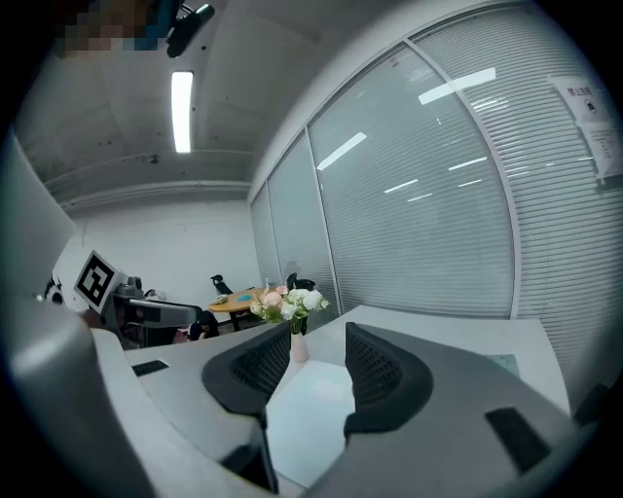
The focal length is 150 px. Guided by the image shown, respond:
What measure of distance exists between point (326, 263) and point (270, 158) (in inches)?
69.73

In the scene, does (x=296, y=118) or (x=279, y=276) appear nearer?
(x=296, y=118)

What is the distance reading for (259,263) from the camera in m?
2.970

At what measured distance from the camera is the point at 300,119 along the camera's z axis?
125.2cm

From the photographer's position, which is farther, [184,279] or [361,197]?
[184,279]

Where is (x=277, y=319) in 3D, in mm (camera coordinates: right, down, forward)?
(-128, 255, 515)

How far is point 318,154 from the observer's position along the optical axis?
115.7cm

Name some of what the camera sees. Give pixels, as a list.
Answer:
- folder (310, 409)

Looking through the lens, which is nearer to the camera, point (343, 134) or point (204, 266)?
point (343, 134)

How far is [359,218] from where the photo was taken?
3.102 feet

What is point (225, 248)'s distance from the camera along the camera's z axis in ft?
9.294

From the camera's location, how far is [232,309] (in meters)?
1.426

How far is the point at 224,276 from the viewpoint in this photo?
2761mm

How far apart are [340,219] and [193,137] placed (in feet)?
10.746

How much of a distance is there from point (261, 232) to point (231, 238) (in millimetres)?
859

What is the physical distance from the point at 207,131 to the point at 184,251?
2.365 m

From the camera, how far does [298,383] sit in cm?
39.9

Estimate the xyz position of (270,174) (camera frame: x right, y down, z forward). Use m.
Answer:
(-0.624, -1.140, 2.003)
